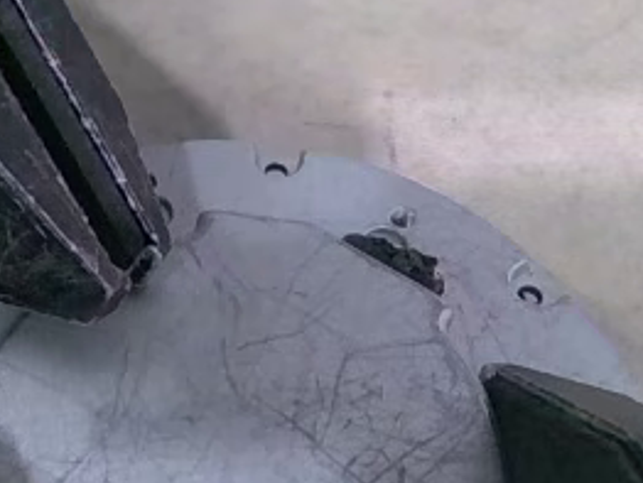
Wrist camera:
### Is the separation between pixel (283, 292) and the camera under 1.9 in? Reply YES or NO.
NO.

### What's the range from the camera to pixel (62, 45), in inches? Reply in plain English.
Relative to the camera, pixel (62, 45) sits at a depth of 4.0 in.

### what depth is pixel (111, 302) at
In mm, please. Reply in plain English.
Along the camera's viewing axis, pixel (111, 302) is 100 mm out.

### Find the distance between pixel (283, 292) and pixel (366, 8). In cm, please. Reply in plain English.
The direct distance between pixel (283, 292) and pixel (366, 8) works out to 9.1 cm.

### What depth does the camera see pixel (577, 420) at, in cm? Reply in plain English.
The camera is separated from pixel (577, 420) by 8.9 cm.

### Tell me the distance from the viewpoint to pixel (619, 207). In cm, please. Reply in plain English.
The depth of pixel (619, 207) is 16.5 cm.

